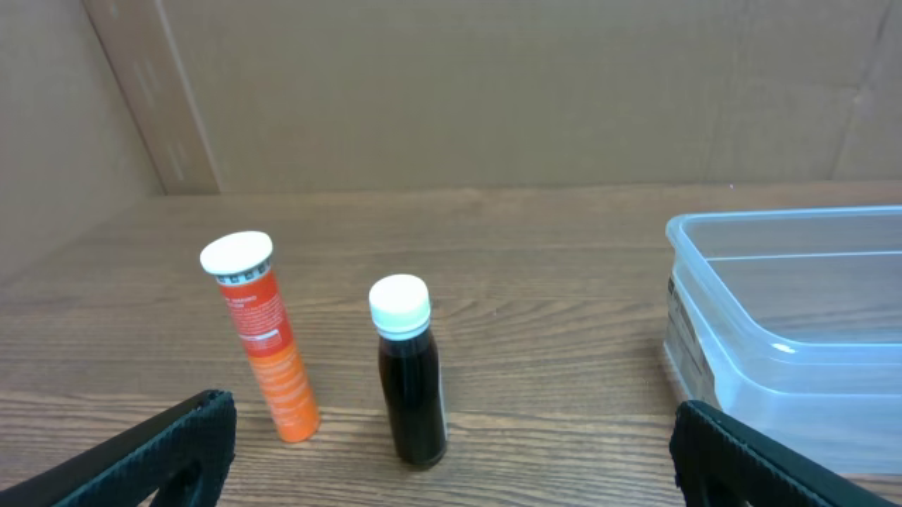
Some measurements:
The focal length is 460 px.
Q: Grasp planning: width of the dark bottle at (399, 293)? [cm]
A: 2.9 centimeters
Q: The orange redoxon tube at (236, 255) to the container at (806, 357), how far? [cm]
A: 26.4 centimeters
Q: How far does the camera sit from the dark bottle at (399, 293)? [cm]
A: 22.8 centimeters
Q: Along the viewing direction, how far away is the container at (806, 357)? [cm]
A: 19.6 centimeters
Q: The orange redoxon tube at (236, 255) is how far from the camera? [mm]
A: 223 millimeters
